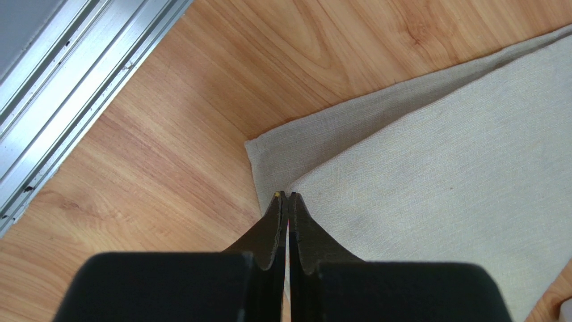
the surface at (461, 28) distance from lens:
0.196m
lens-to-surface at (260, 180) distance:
0.191m
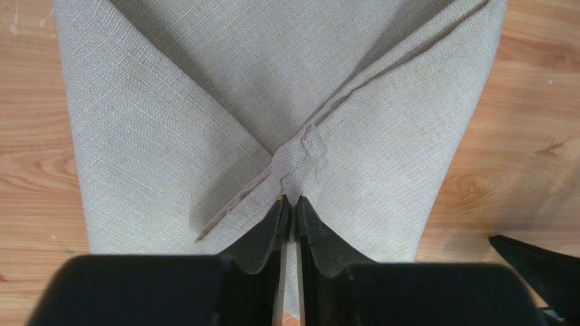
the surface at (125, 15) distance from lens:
0.128m
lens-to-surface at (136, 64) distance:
0.125m
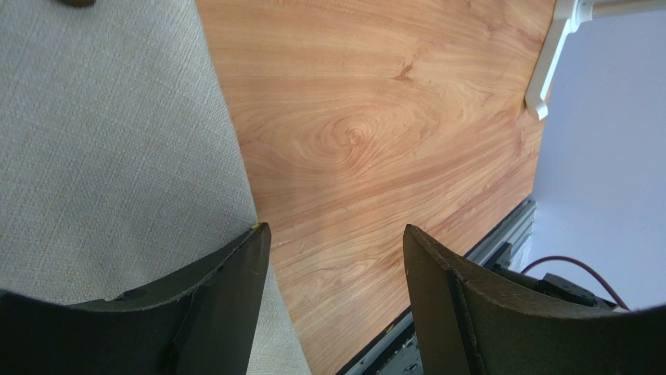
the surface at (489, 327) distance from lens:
0.065m
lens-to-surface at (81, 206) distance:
0.102m
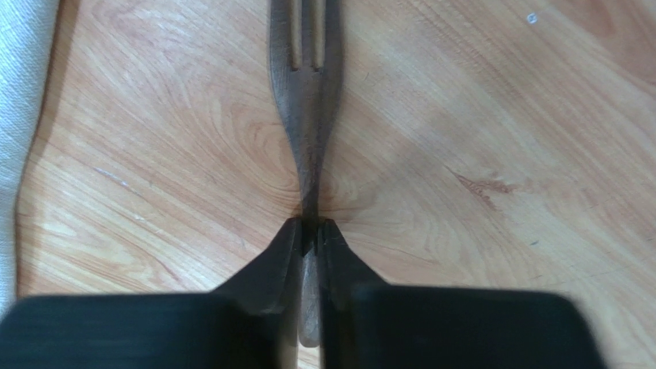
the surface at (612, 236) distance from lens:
0.159m
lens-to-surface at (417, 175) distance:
0.142m
